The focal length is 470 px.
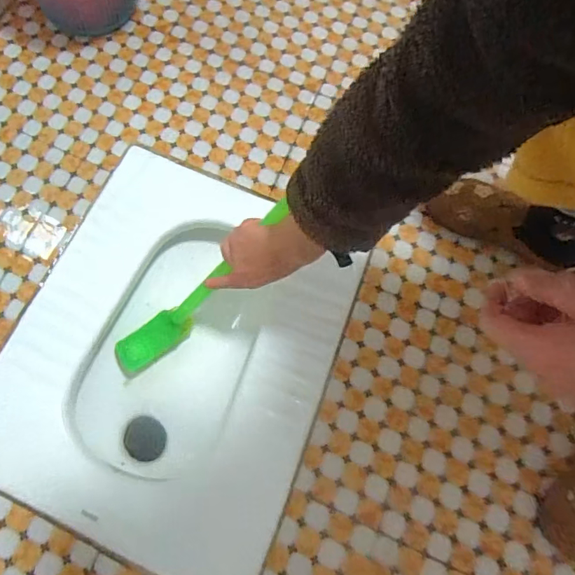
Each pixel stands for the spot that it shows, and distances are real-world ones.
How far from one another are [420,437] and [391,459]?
2.03 inches

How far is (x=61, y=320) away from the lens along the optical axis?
0.690m

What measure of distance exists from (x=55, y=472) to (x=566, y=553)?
0.661 m

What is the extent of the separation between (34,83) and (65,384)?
0.523 metres

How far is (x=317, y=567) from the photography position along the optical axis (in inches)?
25.20

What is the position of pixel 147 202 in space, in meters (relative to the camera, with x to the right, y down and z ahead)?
(-0.228, -0.139, 0.732)

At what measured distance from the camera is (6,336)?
25.57 inches

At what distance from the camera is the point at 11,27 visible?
0.772 meters

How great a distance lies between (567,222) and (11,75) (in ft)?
3.042

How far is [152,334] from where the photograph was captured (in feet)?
2.390

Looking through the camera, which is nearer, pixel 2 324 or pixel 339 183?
pixel 339 183

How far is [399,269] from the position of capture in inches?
30.18

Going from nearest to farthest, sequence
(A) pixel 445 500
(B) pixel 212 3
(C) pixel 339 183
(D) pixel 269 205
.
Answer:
(C) pixel 339 183, (A) pixel 445 500, (D) pixel 269 205, (B) pixel 212 3

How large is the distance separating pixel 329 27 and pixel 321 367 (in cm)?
64.2

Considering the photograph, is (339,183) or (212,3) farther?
(212,3)

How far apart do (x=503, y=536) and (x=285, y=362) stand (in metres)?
0.350

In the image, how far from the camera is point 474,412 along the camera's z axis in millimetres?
729

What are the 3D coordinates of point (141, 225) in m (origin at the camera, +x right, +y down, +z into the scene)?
(-0.239, -0.102, 0.736)

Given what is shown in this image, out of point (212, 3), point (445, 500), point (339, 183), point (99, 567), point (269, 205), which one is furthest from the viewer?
point (212, 3)

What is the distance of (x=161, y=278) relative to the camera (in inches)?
31.07

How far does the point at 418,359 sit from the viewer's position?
733mm

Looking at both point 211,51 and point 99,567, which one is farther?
point 211,51

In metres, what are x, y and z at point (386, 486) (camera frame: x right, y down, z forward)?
(0.126, 0.259, 0.681)
